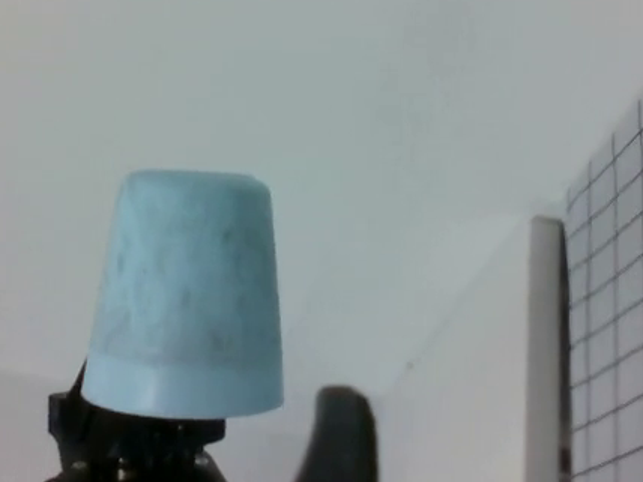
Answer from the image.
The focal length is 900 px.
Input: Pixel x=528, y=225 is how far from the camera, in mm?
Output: approx. 850 millimetres
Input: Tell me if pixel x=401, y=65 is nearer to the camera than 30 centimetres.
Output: no
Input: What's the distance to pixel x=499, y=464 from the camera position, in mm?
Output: approx. 809 millimetres
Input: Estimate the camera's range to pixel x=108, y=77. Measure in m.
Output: approx. 0.763 metres
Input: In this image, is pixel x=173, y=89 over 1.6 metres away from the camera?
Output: no
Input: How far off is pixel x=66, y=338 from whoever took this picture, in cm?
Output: approx. 125.2 centimetres
